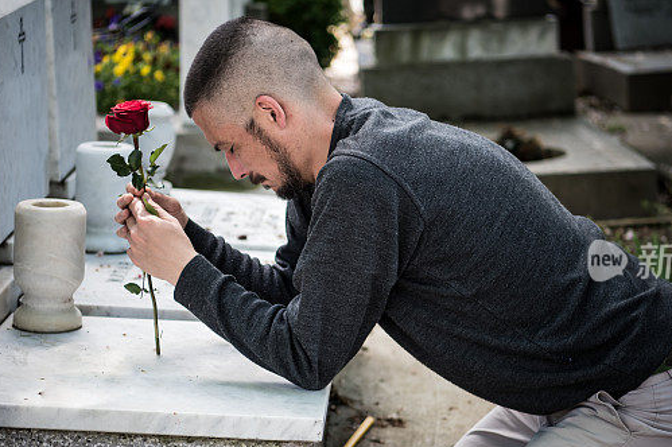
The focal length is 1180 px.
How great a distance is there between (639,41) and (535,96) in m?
3.67

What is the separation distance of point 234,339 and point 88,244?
4.27 ft

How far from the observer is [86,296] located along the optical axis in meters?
3.35

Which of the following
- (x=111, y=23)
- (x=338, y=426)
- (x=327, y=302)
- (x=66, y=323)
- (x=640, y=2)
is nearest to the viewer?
(x=327, y=302)

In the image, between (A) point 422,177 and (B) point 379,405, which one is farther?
(B) point 379,405

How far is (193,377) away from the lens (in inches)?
110

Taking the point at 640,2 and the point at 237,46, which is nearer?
the point at 237,46

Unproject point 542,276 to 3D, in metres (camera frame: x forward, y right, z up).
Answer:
(2.64, 0.46, -0.12)

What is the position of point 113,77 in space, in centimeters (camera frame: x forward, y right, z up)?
(723, -136, 89)

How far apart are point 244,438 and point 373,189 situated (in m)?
0.61

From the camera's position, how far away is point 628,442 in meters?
2.81

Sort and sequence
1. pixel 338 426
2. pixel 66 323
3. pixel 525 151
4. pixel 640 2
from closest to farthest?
pixel 66 323
pixel 338 426
pixel 525 151
pixel 640 2

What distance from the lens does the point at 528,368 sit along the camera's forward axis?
107 inches

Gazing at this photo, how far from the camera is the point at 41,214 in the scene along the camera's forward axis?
2.97 meters

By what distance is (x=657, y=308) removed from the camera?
9.28 feet

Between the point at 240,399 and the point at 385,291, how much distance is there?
43cm

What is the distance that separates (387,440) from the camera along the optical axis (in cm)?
404

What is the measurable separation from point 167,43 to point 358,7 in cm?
988

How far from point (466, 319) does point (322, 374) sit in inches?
14.1

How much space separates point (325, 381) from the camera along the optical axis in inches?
104

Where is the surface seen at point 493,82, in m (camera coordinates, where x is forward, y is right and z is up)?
(8.63, 1.15, 1.03)

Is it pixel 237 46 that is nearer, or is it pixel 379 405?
pixel 237 46

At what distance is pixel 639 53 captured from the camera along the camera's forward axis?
11.5 metres
